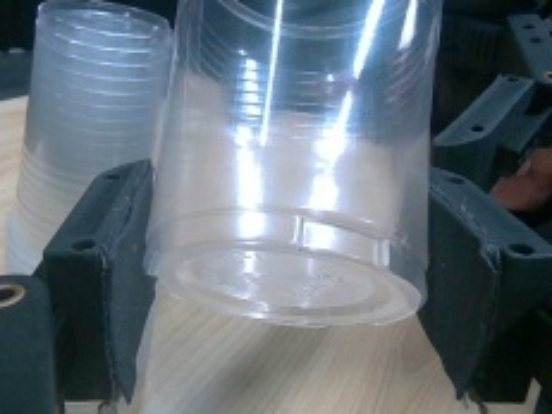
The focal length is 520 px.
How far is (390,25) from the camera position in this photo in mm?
86

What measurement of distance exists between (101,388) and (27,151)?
14.0cm

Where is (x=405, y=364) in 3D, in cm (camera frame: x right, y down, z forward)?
(8.0, 9.9, 33.9)

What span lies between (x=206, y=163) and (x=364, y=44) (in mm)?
32

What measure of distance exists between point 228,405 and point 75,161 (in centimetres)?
16.0

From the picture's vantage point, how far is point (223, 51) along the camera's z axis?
84 millimetres

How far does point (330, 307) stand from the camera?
0.094 meters

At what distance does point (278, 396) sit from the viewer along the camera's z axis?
0.956 feet

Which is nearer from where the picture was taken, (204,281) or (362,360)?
(204,281)

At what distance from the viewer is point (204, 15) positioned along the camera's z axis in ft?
0.285

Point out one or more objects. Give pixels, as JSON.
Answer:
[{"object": "clear cup", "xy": [297, 125]}]

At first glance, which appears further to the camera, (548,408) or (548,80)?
(548,80)

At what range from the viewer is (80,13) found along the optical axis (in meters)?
0.176

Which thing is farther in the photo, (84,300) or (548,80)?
(548,80)

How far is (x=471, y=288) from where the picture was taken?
0.085 metres

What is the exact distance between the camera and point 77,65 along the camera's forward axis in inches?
6.67

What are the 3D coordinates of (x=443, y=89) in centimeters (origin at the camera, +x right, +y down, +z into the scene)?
(6.8, -4.8, 21.9)

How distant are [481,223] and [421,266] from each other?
0.012 meters
